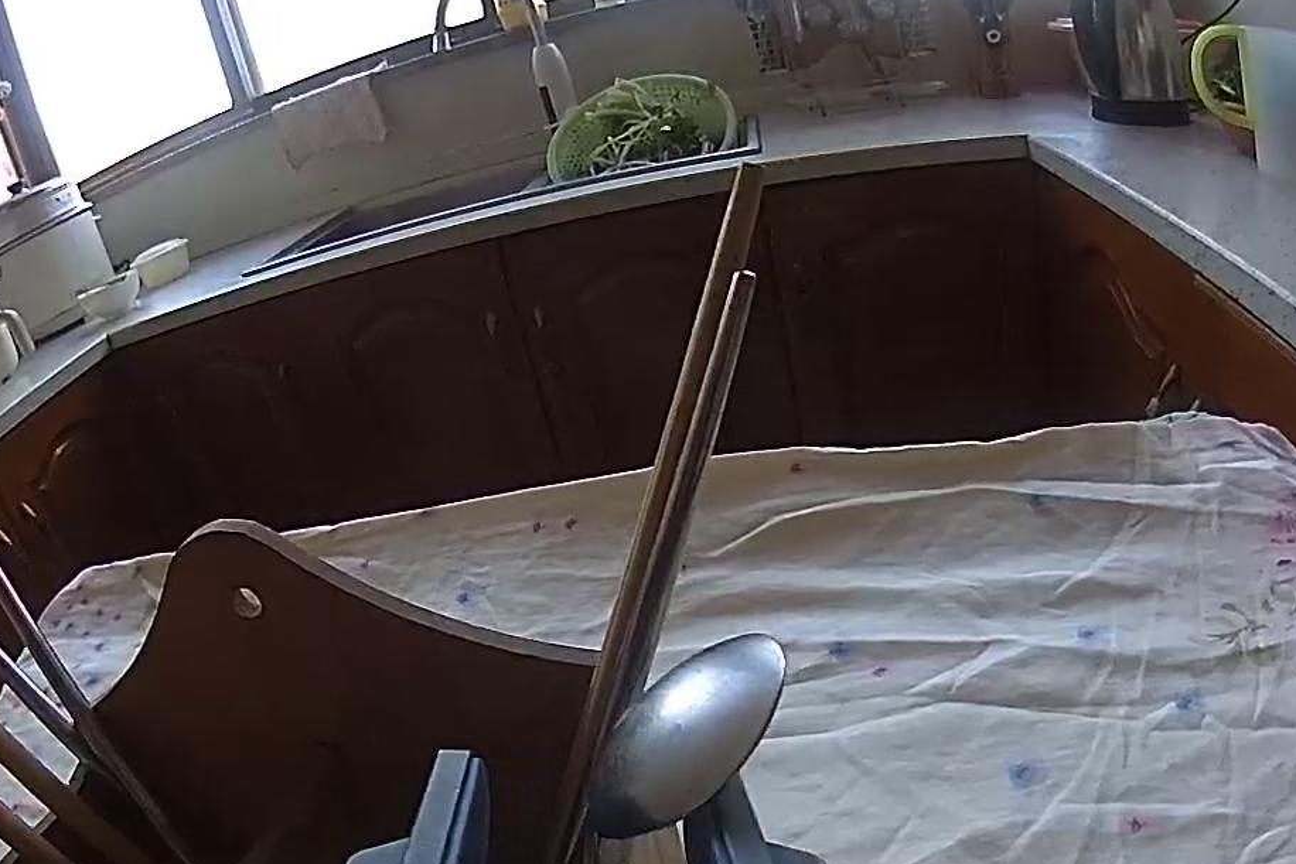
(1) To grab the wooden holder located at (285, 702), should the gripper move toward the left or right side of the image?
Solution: left
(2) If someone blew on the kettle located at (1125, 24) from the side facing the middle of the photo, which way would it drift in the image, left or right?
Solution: right
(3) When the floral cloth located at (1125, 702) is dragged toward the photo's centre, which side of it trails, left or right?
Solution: right
